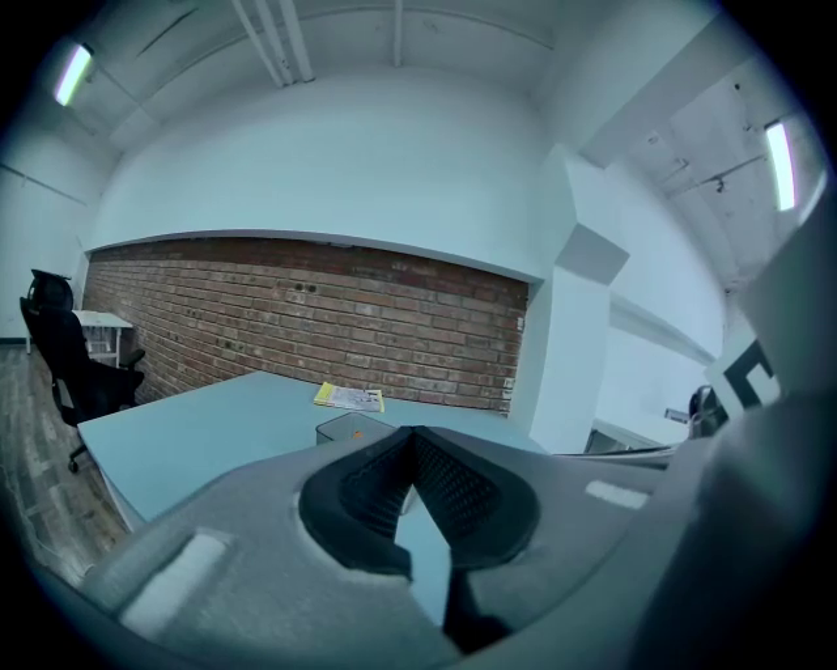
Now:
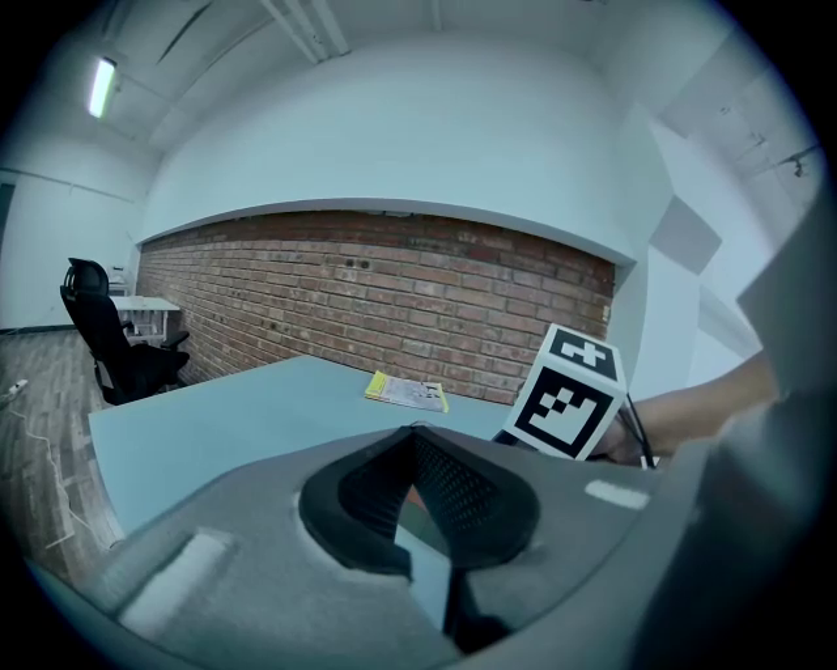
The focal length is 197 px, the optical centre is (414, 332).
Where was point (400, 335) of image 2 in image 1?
[344, 350]
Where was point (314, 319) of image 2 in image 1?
[266, 338]
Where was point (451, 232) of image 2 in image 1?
[386, 261]
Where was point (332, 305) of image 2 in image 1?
[283, 325]
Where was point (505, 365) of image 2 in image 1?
[434, 371]
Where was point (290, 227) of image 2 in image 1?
[245, 251]
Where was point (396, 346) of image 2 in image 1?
[341, 359]
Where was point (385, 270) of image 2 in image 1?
[329, 293]
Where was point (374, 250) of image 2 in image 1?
[320, 276]
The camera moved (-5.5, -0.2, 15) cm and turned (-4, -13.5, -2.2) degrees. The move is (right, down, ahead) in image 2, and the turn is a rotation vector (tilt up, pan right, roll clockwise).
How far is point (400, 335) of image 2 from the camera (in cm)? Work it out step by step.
Same point in image 1: (344, 350)
Lens distortion: small
Corrected for the turn = (344, 350) rotated by (4, 13.5, 2.2) degrees = (393, 334)
Shift in x = 393 - 400 = -7 px, too small to triangulate
Depth ~ 78.1 cm
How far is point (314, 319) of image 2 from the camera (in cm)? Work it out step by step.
Same point in image 1: (266, 338)
Lens distortion: too large to triangulate
Depth ~ 83.8 cm
